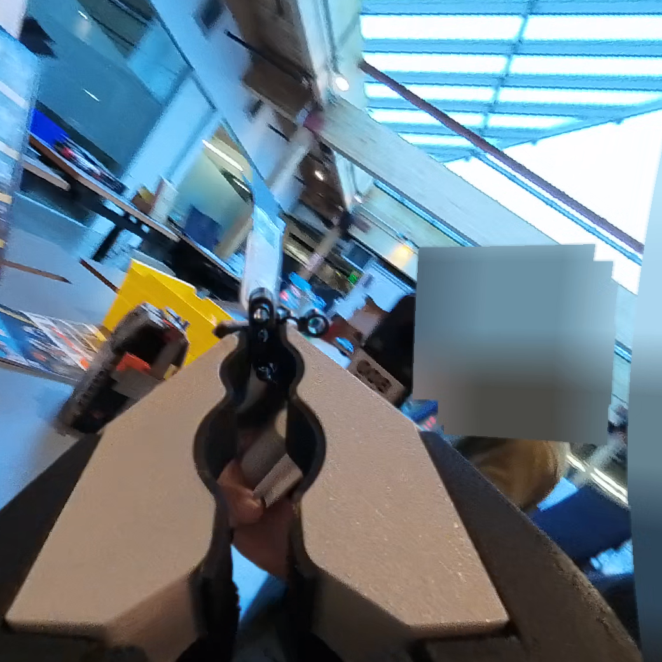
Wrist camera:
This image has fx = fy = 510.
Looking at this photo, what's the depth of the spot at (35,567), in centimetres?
Approximately 6.3 centimetres.

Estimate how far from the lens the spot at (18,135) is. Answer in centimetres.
Approximately 47.5 centimetres.

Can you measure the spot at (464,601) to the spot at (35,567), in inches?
Approximately 2.3 inches.

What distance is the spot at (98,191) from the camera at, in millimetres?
Approximately 2531 millimetres.

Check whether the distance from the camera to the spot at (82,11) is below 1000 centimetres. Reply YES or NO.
YES.

